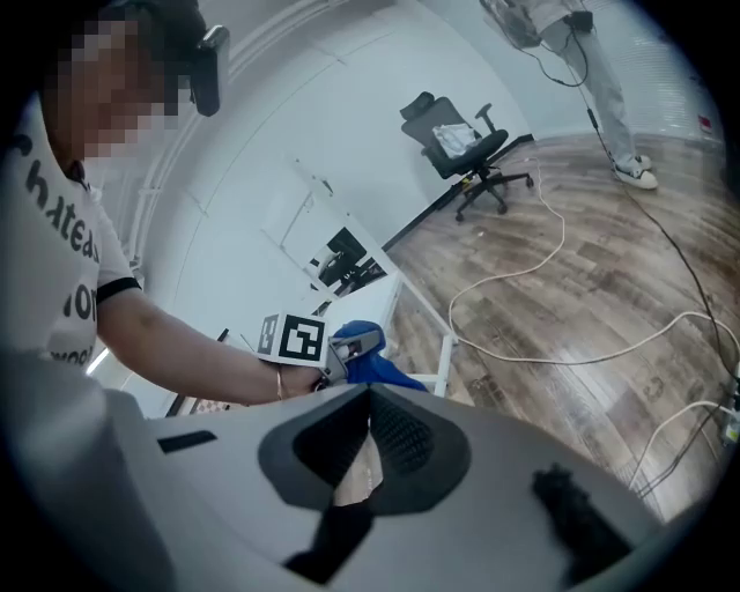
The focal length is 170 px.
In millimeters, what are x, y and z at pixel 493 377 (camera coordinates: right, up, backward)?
(402, -271, -491)

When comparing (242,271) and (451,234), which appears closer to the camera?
(451,234)

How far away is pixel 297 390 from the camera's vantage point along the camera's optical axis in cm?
21.1

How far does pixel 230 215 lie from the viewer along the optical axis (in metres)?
1.723

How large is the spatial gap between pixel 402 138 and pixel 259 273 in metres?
2.472

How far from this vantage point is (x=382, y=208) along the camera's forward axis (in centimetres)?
193.6

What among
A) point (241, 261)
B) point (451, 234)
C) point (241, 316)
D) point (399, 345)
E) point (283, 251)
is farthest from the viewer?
point (241, 316)

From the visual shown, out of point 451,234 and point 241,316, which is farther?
point 241,316

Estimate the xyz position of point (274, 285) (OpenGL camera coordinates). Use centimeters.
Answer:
(-138.3, 17.2, -223.7)

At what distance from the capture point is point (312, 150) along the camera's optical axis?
153.7 cm

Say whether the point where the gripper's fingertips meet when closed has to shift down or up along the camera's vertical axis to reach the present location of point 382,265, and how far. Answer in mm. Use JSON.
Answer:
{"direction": "up", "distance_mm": 145}

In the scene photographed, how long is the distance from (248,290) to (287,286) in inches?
25.30

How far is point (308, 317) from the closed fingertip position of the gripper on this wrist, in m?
0.134

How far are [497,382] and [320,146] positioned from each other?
2.426 m

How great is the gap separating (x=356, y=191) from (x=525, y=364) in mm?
2103

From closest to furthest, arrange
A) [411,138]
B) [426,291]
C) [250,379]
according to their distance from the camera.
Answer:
[250,379] < [426,291] < [411,138]

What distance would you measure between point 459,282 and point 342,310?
671mm

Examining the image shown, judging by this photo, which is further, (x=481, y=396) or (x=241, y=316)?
(x=241, y=316)

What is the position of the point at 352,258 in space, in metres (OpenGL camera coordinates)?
(-0.168, 0.302, -1.325)

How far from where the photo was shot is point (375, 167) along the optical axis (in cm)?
170.1

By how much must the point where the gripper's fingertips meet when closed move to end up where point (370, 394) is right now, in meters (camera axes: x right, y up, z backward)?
(0.005, -0.007, 0.007)

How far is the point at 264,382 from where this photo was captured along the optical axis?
188 mm

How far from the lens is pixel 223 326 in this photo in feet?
8.073

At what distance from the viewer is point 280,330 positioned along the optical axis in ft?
0.619

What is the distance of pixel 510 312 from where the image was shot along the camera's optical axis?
586mm

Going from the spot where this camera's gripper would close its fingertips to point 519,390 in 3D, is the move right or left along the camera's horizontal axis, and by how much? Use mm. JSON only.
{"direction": "right", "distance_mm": 454}

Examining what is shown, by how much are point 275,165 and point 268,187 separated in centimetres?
26.7
